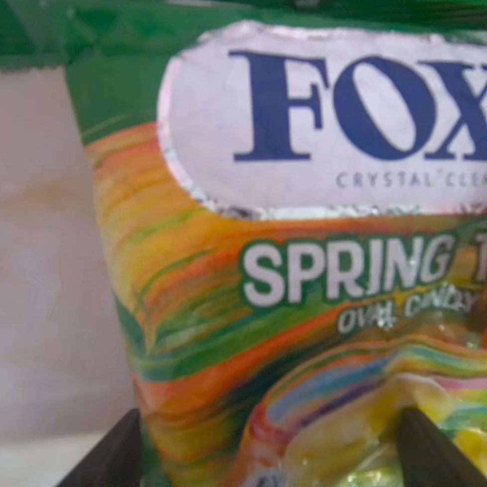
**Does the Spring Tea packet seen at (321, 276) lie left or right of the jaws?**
Right.

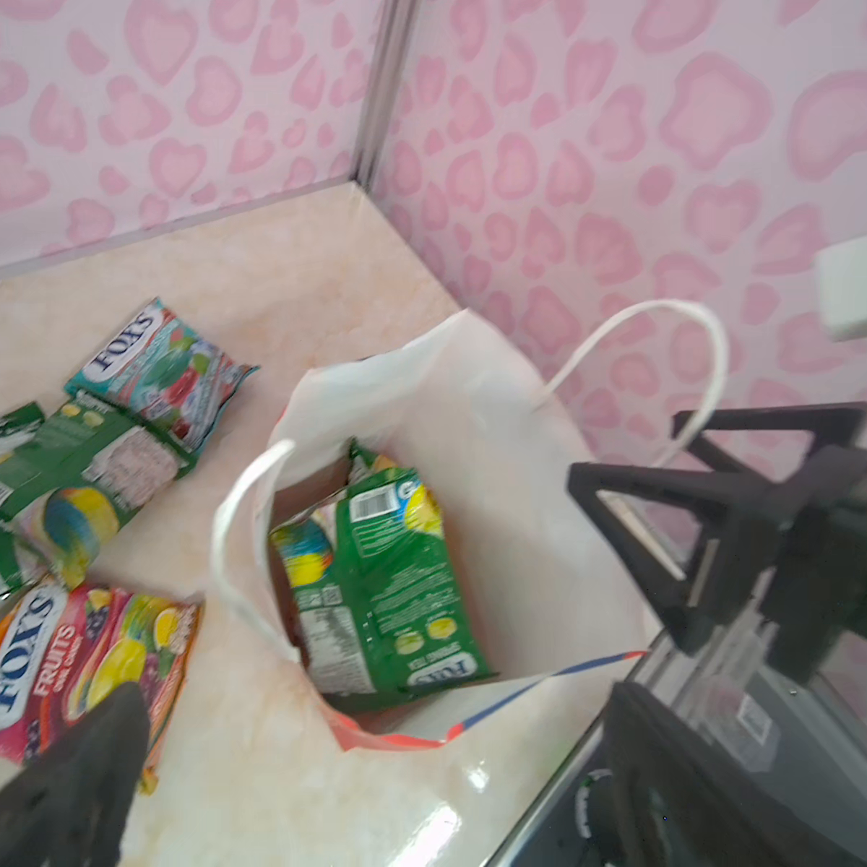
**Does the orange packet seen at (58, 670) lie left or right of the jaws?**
Left.

